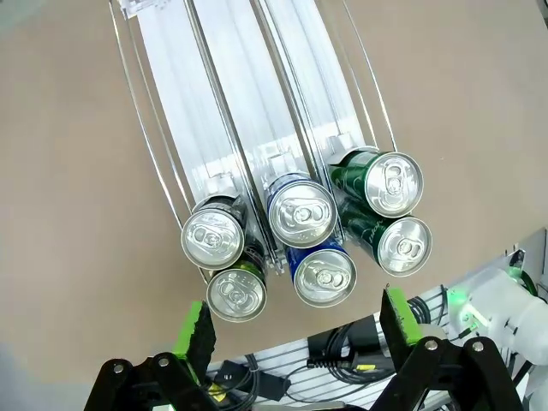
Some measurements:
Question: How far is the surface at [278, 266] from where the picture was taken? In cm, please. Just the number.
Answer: 37.7

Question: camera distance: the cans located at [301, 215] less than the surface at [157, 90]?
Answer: Yes.

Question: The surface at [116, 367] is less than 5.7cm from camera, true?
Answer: No.

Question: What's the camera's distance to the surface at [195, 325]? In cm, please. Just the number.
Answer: 11.9

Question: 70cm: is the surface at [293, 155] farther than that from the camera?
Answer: No.

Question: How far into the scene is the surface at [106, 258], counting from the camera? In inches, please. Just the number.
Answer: 14.6

